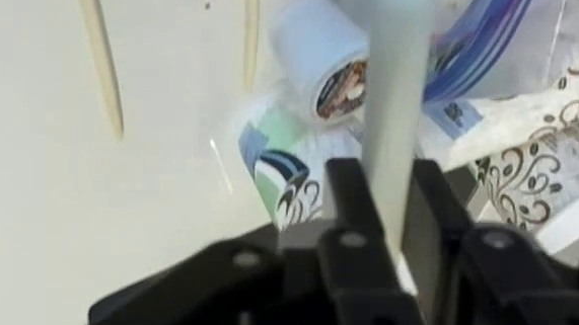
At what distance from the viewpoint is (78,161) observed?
35.2 cm

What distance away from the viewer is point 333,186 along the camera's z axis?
0.15m

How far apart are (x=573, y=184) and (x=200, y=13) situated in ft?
0.86

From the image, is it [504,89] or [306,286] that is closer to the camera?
[306,286]

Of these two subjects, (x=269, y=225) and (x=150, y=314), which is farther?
(x=269, y=225)

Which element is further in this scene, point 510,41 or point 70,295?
point 70,295

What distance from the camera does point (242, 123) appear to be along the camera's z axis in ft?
1.30

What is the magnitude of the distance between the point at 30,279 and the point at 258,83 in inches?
6.81

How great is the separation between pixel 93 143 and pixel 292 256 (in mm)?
235

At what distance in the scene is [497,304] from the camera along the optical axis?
0.11 metres

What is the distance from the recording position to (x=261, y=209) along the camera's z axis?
48.9 centimetres

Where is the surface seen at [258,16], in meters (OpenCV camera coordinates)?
(-0.015, -0.067, 0.336)

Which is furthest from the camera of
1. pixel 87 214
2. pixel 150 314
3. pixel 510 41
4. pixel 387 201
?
pixel 87 214

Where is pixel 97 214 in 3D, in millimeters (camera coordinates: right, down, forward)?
(-104, 28, 397)

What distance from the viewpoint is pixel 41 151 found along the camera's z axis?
0.33 metres

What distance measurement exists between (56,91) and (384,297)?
0.24 metres

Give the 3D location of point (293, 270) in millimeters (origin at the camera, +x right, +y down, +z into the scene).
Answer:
(1, 19, 128)

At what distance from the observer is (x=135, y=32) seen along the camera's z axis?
306 mm

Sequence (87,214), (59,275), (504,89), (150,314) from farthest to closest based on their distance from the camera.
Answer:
(59,275), (87,214), (504,89), (150,314)

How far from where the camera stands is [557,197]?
45.8 cm

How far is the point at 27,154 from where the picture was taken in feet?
1.08

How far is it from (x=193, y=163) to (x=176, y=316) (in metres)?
0.30

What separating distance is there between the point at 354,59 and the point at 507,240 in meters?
0.20
